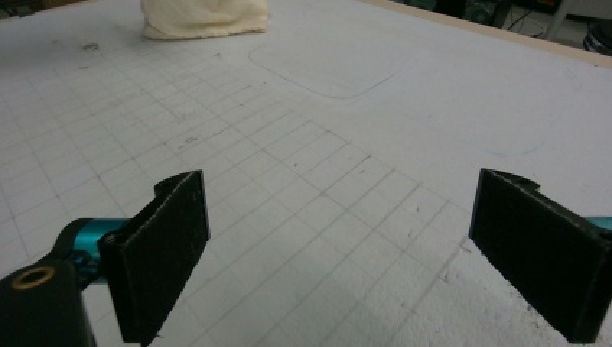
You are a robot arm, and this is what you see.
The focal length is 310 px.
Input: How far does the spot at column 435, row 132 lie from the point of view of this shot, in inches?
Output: 9.2
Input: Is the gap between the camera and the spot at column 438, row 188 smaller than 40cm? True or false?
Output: true
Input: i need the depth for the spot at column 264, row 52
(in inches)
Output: 13.3
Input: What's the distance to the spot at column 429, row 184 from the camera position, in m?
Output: 0.195
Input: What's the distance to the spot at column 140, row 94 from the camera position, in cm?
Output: 27.9
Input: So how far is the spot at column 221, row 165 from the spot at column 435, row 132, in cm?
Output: 15.6
